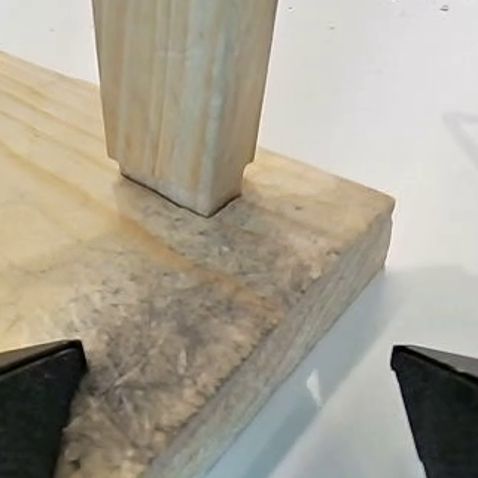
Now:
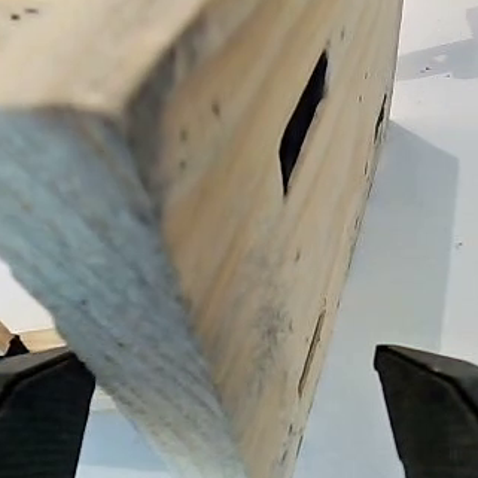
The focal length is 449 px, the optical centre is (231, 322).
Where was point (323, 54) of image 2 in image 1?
out of view
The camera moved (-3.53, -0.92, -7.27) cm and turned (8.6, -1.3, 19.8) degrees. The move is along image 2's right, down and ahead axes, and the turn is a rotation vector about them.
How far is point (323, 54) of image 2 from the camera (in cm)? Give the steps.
Same point in image 1: out of view, so can't triangulate
Depth by eye ≈ 10.4 cm
